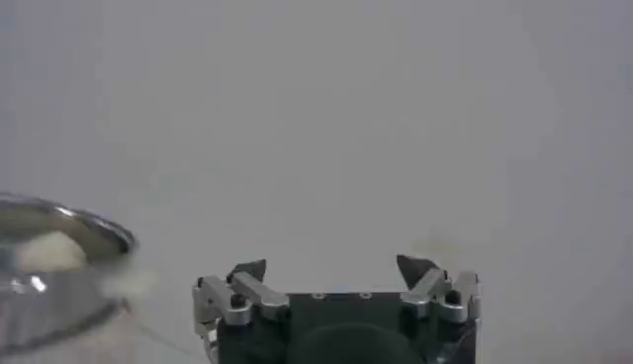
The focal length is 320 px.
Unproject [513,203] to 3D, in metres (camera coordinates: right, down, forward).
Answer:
(0.338, 0.029, 0.555)

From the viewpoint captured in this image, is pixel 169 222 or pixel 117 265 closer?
pixel 117 265

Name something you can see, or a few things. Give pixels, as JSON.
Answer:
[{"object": "steamer", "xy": [49, 267]}]

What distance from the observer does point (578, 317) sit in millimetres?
534

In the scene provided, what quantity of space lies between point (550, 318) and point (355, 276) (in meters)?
0.334

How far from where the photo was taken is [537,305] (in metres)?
0.543

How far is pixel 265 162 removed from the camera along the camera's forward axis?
24.40 inches

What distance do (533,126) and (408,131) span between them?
0.213 metres

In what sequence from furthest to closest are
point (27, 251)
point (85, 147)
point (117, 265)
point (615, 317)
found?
point (85, 147)
point (615, 317)
point (27, 251)
point (117, 265)

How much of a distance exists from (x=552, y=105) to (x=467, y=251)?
11.58 inches

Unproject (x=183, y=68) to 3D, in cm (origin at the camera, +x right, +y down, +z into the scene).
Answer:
(-27.8, -24.2, 65.9)

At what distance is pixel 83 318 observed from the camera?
1.090 ft

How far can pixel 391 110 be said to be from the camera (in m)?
0.589

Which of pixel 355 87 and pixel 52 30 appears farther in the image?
pixel 52 30

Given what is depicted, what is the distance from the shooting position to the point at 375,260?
579mm

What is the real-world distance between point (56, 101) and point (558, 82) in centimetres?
98.8

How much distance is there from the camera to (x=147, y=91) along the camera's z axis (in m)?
0.665

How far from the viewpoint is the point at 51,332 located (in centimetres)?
30.4
